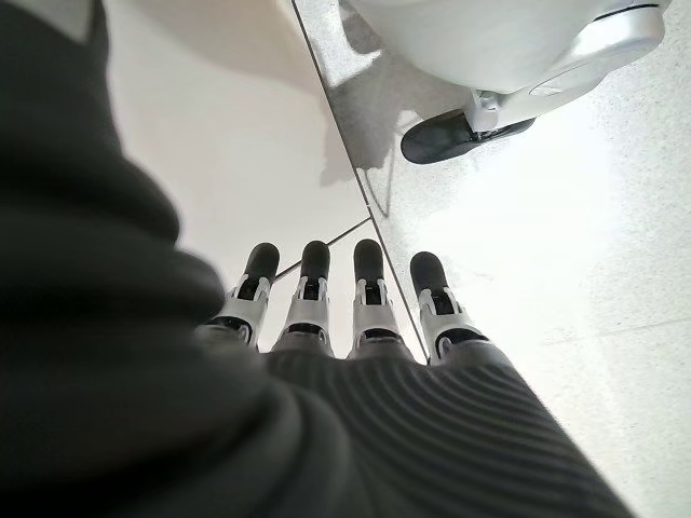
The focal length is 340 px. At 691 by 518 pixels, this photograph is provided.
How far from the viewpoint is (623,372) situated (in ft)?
1.68

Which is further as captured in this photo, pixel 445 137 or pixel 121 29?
pixel 445 137

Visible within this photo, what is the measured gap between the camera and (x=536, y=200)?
1.697 ft

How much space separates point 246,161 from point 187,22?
0.13 meters

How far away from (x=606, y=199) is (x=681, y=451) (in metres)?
0.38

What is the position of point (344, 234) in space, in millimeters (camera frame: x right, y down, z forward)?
(30, -6, 470)

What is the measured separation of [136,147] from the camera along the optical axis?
212 mm

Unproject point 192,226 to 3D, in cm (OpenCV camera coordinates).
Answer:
(-8.9, -0.9, 23.1)

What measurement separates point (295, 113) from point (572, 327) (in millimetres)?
513

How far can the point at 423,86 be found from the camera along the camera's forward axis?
548 mm

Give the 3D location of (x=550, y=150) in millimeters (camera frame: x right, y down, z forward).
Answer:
(329, -129, 505)

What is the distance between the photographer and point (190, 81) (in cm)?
28.4

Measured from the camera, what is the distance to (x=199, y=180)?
252mm

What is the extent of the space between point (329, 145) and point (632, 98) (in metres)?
0.41

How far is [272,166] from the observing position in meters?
0.36

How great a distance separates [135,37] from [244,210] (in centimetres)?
14.1

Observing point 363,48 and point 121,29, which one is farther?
point 363,48

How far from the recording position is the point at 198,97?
0.29 m

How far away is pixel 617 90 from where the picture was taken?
0.47m

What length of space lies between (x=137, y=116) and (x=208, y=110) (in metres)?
0.08

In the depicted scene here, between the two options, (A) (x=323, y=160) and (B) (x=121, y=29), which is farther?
(A) (x=323, y=160)
